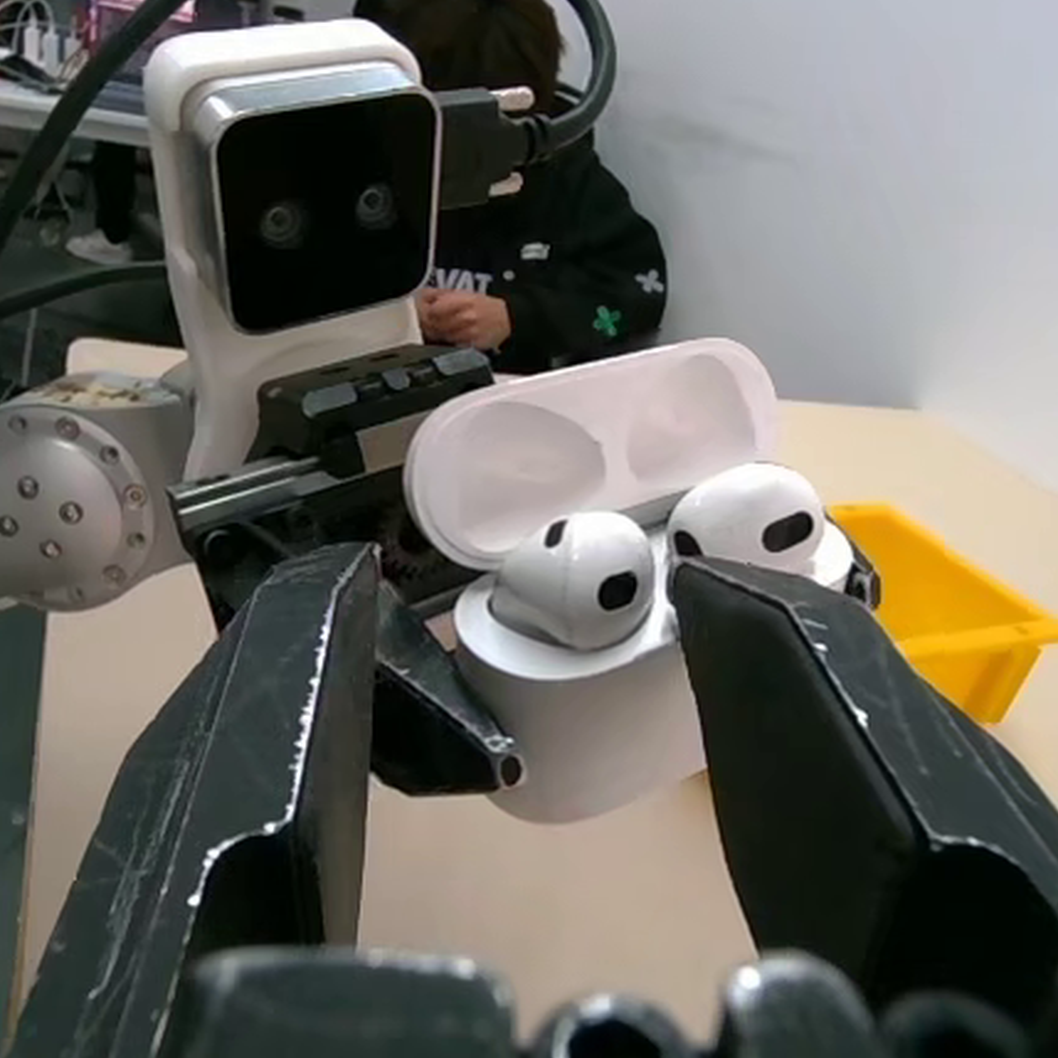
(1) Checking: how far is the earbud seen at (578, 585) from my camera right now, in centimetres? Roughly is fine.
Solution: 11
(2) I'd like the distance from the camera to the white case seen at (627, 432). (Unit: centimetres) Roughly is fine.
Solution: 13
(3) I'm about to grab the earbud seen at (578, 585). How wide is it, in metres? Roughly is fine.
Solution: 0.02
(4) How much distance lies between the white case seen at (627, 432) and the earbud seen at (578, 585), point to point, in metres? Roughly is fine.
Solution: 0.03
